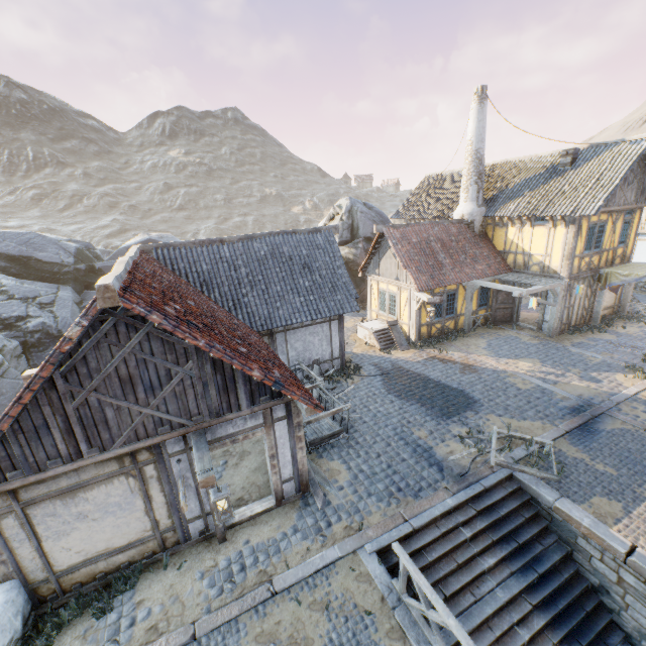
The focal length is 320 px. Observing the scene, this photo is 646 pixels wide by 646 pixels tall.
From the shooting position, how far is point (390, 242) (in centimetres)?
1576

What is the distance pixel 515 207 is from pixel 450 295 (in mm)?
5595

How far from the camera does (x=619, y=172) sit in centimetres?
1372

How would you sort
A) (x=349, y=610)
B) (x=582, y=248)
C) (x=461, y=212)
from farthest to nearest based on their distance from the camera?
(x=461, y=212) > (x=582, y=248) > (x=349, y=610)

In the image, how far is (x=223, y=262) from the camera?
11.9 m

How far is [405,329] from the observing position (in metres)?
16.7

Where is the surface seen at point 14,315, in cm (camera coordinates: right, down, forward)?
(-1548, -38, 1622)

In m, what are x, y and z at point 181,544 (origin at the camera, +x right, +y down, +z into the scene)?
(-3.09, 4.82, 7.03)

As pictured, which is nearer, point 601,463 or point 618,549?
point 618,549

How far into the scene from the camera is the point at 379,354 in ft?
51.4

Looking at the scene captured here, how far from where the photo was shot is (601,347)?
1484cm

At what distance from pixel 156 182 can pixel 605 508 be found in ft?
290

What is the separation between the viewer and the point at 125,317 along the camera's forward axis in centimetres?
514

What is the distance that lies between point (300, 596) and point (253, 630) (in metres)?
0.92

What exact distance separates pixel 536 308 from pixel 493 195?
7759mm

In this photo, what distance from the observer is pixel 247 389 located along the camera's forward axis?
6.42m

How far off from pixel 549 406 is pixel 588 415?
104 centimetres

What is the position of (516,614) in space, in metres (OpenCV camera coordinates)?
(3.97, 5.98, 6.64)

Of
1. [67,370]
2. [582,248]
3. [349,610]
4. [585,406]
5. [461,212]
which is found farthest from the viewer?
[461,212]

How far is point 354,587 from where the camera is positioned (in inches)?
242

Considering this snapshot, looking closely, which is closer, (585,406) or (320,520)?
(320,520)

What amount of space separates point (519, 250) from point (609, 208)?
3820 mm
